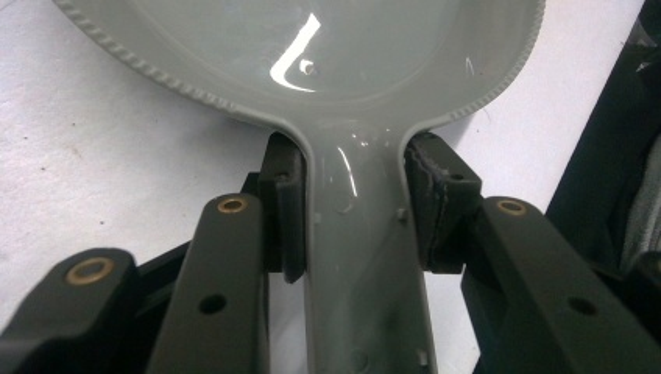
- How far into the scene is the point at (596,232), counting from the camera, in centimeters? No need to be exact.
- about 25 centimeters
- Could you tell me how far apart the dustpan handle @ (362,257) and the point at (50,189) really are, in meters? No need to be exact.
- about 0.09 meters
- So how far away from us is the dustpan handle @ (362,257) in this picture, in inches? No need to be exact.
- about 3 inches
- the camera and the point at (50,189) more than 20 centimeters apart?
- no
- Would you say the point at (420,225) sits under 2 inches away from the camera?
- no
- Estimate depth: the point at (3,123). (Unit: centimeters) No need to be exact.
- about 10 centimeters
